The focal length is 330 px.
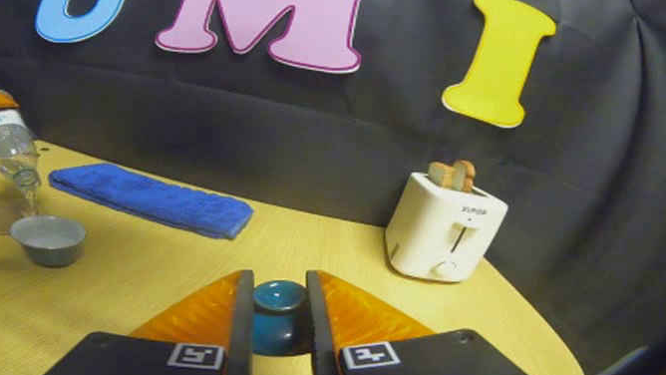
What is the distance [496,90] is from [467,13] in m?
0.172

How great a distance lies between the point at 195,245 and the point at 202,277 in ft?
0.268

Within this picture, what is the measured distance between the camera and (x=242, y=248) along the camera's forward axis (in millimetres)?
418

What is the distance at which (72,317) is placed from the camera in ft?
0.584

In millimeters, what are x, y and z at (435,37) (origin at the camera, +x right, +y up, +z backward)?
(196, 295, -490)

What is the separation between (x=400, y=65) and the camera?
506 mm

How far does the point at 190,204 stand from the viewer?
48.3cm

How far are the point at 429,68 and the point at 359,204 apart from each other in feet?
1.024

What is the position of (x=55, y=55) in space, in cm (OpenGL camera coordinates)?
(-66.4, 35.6, -48.1)

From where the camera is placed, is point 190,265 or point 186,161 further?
point 186,161

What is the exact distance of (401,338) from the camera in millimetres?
89

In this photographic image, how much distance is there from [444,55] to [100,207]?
65.3 cm

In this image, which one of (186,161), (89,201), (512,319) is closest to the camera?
(512,319)

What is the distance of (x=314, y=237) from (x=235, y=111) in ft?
0.967

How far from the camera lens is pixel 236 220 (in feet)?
1.538

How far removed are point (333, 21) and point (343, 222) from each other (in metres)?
0.422

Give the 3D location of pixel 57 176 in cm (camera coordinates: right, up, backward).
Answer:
(-47.7, 1.0, -40.0)

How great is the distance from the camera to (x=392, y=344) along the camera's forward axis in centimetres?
7.9

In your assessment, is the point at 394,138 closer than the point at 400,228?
No

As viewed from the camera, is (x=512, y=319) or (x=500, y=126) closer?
(x=512, y=319)

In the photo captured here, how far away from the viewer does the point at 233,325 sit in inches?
3.67

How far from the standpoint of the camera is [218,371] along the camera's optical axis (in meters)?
0.062

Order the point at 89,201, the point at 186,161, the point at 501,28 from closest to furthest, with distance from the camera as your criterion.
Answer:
the point at 89,201 → the point at 501,28 → the point at 186,161
